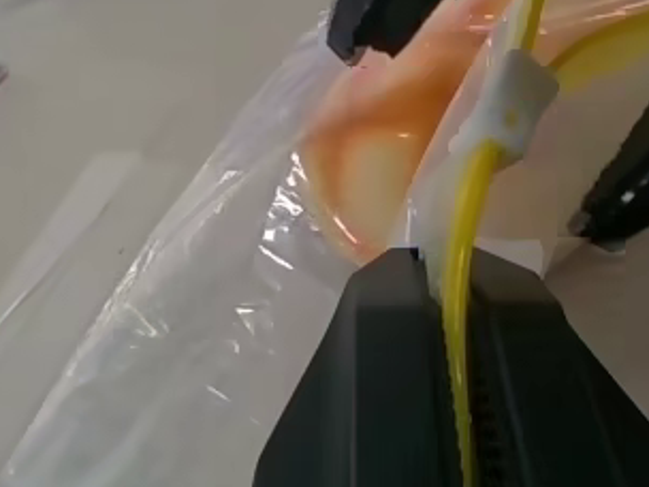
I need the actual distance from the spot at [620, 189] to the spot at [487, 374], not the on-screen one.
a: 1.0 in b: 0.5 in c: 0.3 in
a: 1.0 in
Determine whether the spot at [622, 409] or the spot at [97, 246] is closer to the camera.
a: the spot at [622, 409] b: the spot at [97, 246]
a: the spot at [622, 409]
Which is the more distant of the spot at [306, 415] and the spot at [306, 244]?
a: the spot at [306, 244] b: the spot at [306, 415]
a: the spot at [306, 244]
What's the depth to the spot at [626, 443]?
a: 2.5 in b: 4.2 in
a: 2.5 in
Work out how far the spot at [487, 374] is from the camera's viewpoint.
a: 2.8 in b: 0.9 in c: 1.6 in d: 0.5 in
a: 2.8 in
